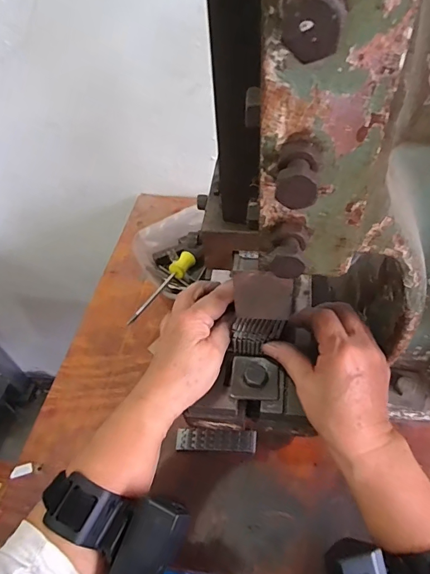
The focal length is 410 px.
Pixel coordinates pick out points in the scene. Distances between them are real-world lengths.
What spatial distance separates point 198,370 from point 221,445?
0.13 meters

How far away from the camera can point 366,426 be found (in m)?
0.27

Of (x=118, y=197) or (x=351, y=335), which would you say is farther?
(x=118, y=197)

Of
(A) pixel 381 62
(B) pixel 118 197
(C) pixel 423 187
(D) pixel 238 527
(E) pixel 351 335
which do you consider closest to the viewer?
(A) pixel 381 62

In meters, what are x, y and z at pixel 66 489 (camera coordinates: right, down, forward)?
(-0.099, 0.137, 0.278)

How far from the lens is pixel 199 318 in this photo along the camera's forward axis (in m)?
0.33

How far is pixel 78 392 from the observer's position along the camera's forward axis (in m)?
0.46

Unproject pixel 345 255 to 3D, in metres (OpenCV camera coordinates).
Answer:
(0.071, -0.017, 0.214)

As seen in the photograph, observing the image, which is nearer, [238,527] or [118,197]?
[238,527]

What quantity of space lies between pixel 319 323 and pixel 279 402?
74mm

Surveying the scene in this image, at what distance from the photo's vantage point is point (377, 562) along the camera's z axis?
0.24m

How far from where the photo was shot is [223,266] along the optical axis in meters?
0.30

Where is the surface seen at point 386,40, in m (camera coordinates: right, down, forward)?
(0.059, -0.083, 0.137)

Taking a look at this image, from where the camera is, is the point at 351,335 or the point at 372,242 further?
the point at 351,335

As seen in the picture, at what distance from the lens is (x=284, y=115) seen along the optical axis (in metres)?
0.16

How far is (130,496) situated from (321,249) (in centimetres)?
21.6

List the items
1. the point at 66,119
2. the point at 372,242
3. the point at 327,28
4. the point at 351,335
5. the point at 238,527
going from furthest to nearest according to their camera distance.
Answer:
the point at 66,119 > the point at 238,527 > the point at 351,335 > the point at 372,242 > the point at 327,28

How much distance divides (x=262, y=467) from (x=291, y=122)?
33.1 cm

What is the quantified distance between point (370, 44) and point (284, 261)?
91mm

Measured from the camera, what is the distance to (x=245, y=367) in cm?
34.7

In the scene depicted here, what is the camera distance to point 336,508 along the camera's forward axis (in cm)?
34.8

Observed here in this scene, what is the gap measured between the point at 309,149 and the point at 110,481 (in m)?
0.25

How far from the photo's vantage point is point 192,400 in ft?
1.04
